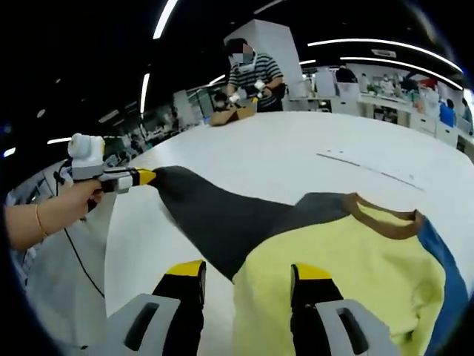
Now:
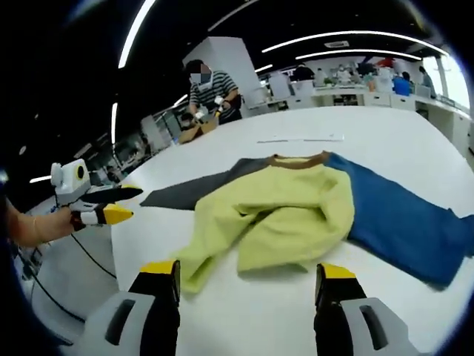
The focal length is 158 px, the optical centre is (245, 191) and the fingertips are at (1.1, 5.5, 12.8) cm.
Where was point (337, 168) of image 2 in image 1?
[431, 252]
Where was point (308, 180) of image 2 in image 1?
[404, 269]
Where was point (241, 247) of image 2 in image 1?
out of view
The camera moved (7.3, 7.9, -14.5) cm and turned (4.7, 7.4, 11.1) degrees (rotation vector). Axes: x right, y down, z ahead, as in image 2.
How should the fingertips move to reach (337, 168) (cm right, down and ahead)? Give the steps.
In image 1: (431, 252)
Lens distortion: too large to triangulate
Depth ≈ 24.5 cm
Right of the camera ≈ 16.5 cm
Down from the camera ≈ -4.0 cm
Offset = (right, down, depth) - fingertips = (16.5, -4.0, 24.5) - (1.1, 5.5, 12.8) = (15.4, -9.5, 11.7) cm
Between the fingers? no
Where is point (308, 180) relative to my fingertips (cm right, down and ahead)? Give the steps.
In image 1: (404, 269)
Lens distortion: too large to triangulate
Depth ≈ 25.1 cm
Right of the camera ≈ 10.7 cm
Down from the camera ≈ -1.8 cm
Offset = (right, down, depth) - fingertips = (10.7, -1.8, 25.1) - (1.1, 5.5, 12.8) = (9.6, -7.3, 12.3) cm
Between the fingers? no
